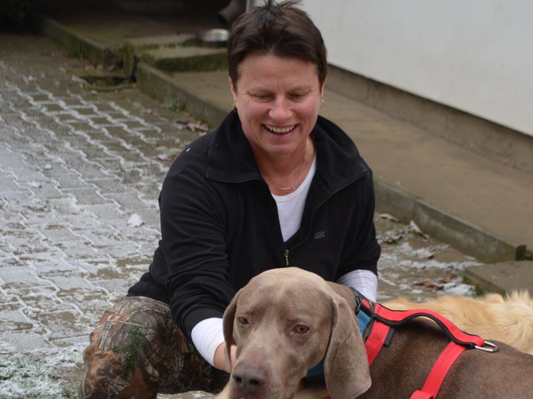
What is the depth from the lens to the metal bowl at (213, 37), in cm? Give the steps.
Opposite edges: (196, 37), (228, 37)
Real size parallel to the image plane ≈ 38.3 cm
Size in the image = 228 − 196 = 32 px
Focal length ≈ 900 px
Distance = focal length × real size ÷ size in the image = 900 × 38.3 ÷ 32 = 1077.2 cm
